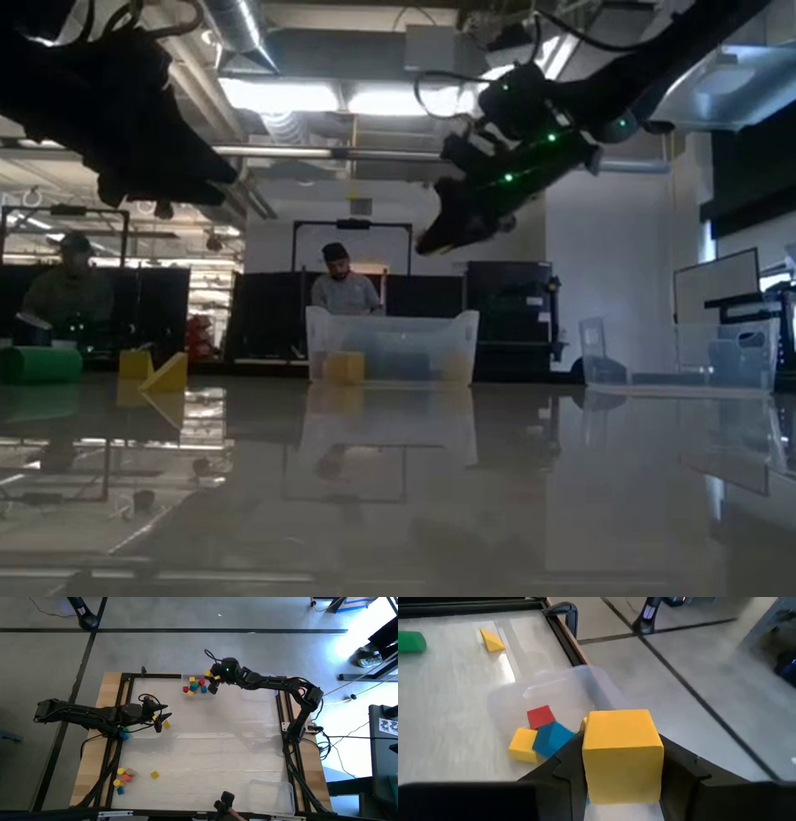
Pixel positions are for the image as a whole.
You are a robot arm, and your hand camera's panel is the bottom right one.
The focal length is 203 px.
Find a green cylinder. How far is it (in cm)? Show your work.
Pixel: (410, 642)
Opposite edges: (412, 631), (412, 653)
Size in the image = 653 - 631 = 22 px
True size: about 3.4 cm
Depth = focal length * true size / size in the image = 203 * 3.4 / 22 = 31.4 cm
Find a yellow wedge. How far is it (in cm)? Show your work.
Pixel: (491, 639)
Opposite edges: (490, 631), (496, 651)
Size in the image = sqrt((496 - 490)^2 + (651 - 631)^2) = 21 px
True size: about 3.6 cm
Depth = focal length * true size / size in the image = 203 * 3.6 / 21 = 34.8 cm
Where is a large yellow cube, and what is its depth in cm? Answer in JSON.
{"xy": [622, 743], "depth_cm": 8.0}
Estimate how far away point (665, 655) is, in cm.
184.1
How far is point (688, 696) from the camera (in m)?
1.53
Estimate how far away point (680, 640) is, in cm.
205.2
